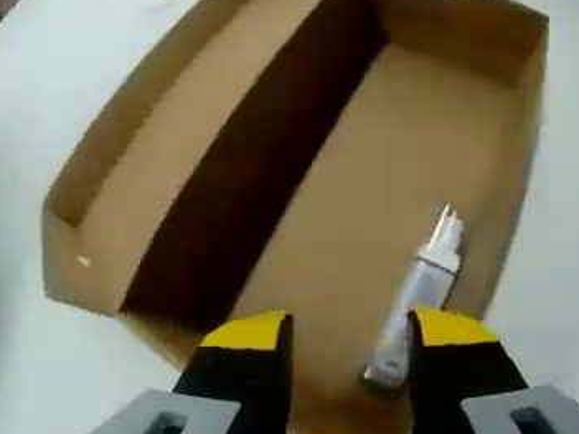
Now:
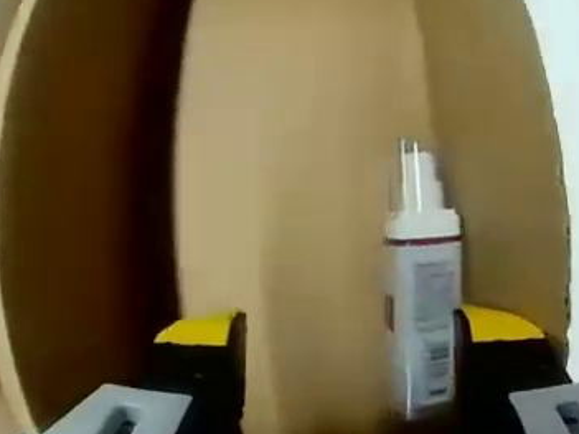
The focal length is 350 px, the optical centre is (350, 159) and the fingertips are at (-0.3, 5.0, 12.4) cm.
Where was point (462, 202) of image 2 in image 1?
[467, 256]
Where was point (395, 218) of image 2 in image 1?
[425, 246]
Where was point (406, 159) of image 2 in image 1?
[445, 218]
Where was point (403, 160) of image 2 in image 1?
[444, 218]
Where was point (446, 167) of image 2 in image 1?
[470, 237]
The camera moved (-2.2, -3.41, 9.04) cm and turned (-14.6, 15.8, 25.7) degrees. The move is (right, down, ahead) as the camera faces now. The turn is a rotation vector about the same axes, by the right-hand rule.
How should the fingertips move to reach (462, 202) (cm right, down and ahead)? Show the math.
Same point in image 1: (467, 256)
Lens distortion: too large to triangulate
Estimated depth ≈ 13.3 cm
Right of the camera ≈ 4.4 cm
Down from the camera ≈ 1.7 cm
From the fingertips = (right, down, depth) − fingertips = (4.4, 1.7, 13.3) − (-0.3, 5.0, 12.4) = (4.7, -3.3, 0.9) cm
Would closing now pinch that exact spot? no
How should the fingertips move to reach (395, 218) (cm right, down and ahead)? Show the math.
Same point in image 1: (425, 246)
Lens distortion: small
With the camera's turn undone = (425, 246) rotated by (14.6, -15.8, -25.7) degrees = (339, 138)
Shift in y = 138 − 218 = -80 px
Pixels from centre = 138 − 159 = -21 px
Depth = (focal length × move down − pixels from centre × move ahead) / shift = (350 × (-3.41) − (-21) × 9.04) / (-80) = (-1193.5 − (-189.84)) / (-80) = -1003.66 / (-80) = 12.5 cm
Right of the camera = (x − centre x) × depth / focal length = (395 − 350) × 12.5 / 350 = 1.6 cm
Down from the camera = (y − centre y) × depth / focal length = (218 − 159) × 12.5 / 350 = 2.1 cm
From the fingertips = (right, down, depth) − fingertips = (1.6, 2.1, 12.5) − (-0.3, 5.0, 12.4) = (1.9, -2.9, 0.1) cm
Would closing now pinch that exact spot? no
